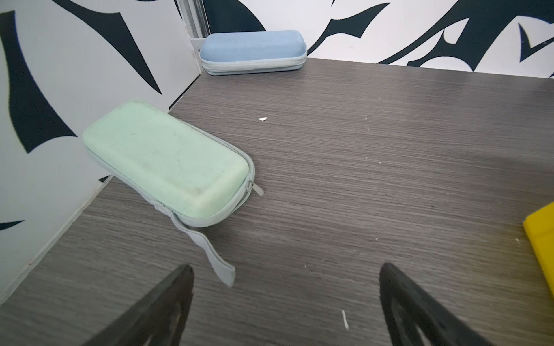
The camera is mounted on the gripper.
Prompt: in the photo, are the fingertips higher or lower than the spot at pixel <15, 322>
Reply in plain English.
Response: The fingertips are higher in the photo.

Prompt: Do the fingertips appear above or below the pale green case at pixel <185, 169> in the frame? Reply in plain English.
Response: The fingertips appear below the pale green case at pixel <185, 169> in the frame.

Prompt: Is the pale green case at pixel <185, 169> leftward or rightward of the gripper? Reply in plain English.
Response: With the gripper as reference, the pale green case at pixel <185, 169> sits to the left.

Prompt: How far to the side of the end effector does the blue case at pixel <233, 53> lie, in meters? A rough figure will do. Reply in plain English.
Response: Centering the tool tip on the blue case at pixel <233, 53> calls for a sideways translation of 0.07 m left.

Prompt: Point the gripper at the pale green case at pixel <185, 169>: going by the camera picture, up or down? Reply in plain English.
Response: In my own camera frame, to point at the pale green case at pixel <185, 169> I have to go up.

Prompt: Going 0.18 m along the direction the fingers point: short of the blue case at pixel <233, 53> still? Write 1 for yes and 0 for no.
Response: 1

